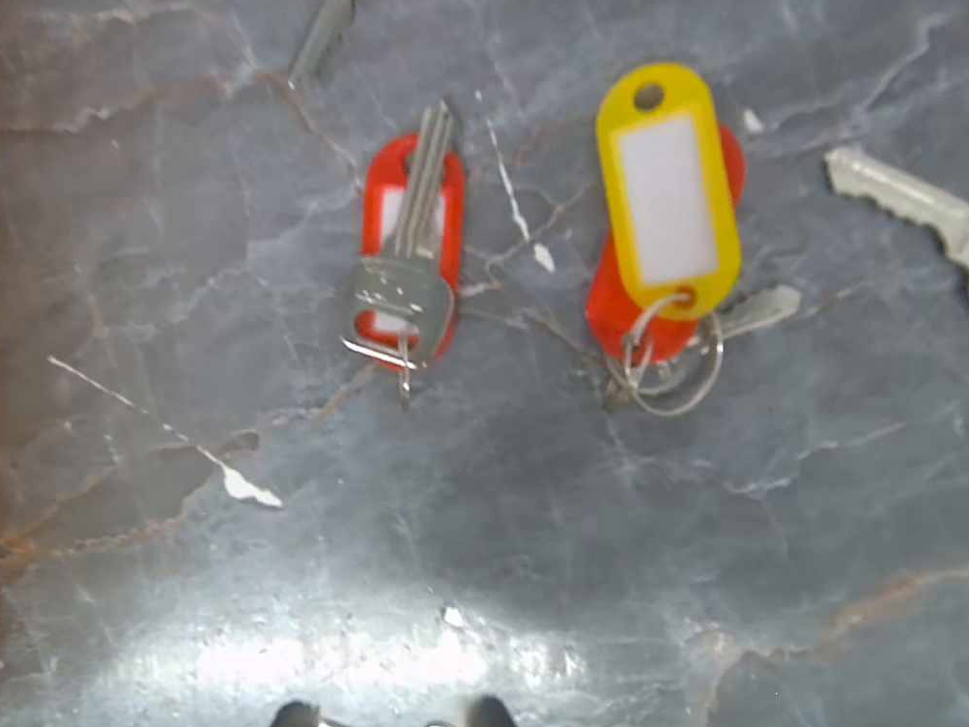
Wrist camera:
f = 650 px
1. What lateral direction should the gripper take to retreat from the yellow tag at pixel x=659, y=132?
left
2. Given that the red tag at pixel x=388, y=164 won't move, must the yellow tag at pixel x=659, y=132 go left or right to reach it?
left
